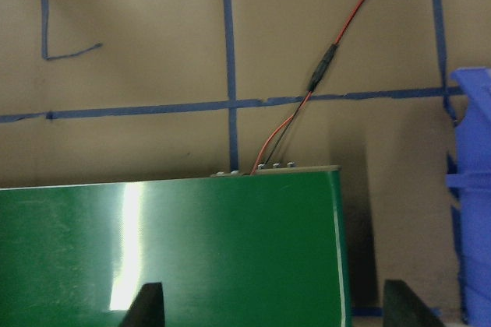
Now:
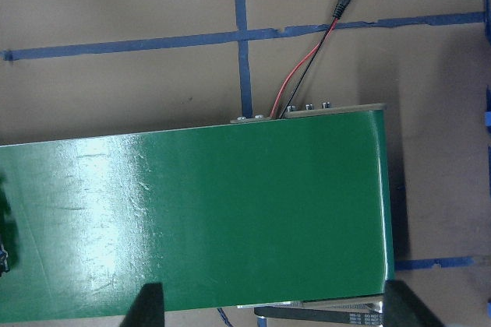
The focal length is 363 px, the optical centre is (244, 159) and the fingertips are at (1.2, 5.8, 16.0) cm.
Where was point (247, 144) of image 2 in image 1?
[224, 195]
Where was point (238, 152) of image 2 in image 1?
[216, 201]
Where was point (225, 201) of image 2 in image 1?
[206, 241]
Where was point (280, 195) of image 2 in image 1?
[252, 239]
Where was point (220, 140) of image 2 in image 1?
[201, 190]
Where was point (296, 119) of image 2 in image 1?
[264, 176]
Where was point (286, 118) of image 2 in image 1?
[256, 175]
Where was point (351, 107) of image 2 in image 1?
[312, 168]
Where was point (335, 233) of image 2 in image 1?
[298, 276]
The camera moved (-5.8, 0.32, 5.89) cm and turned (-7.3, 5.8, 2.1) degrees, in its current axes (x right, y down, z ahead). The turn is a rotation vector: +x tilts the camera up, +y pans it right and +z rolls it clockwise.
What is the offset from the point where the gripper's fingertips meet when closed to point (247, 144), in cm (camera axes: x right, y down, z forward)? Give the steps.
Match in image 1: (224, 195)
Lens distortion: small
With the camera's turn undone = (224, 195) rotated by (7.3, -5.8, -2.1) degrees = (187, 150)
Disparity in x = 187 - 247 = -60 px
Pixels from centre = 187 - 244 = -57 px
Depth = (focal length × move right - pixels from centre × move ahead) / disparity = (363 × (-5.8) - (-57) × 5.89) / (-60) = (-2105.4 - (-335.73)) / (-60) = -1769.67 / (-60) = 29.5 cm
Right of the camera = (x - centre x) × depth / focal length = (247 - 244) × 29.5 / 363 = 0.2 cm
Down from the camera = (y - centre y) × depth / focal length = (144 - 159) × 29.5 / 363 = -1.2 cm
From the fingertips = (right, down, depth) - fingertips = (0.2, -1.2, 29.5) - (1.2, 5.8, 16.0) = (-1.0, -7.0, 13.5) cm
Would closing now pinch that exact spot? no
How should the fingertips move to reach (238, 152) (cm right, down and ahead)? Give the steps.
Match in image 1: (216, 201)
Lens distortion: small
With the camera's turn undone = (216, 201) rotated by (7.3, -5.8, -2.1) degrees = (180, 156)
Disparity in x = 180 - 238 = -58 px
Pixels from centre = 180 - 244 = -64 px
Depth = (focal length × move right - pixels from centre × move ahead) / disparity = (363 × (-5.8) - (-64) × 5.89) / (-58) = (-2105.4 - (-376.96)) / (-58) = -1728.44 / (-58) = 29.8 cm
Right of the camera = (x - centre x) × depth / focal length = (238 - 244) × 29.8 / 363 = -0.5 cm
Down from the camera = (y - centre y) × depth / focal length = (152 - 159) × 29.8 / 363 = -0.6 cm
From the fingertips = (right, down, depth) - fingertips = (-0.5, -0.6, 29.8) - (1.2, 5.8, 16.0) = (-1.7, -6.4, 13.8) cm
Would closing now pinch that exact spot? no
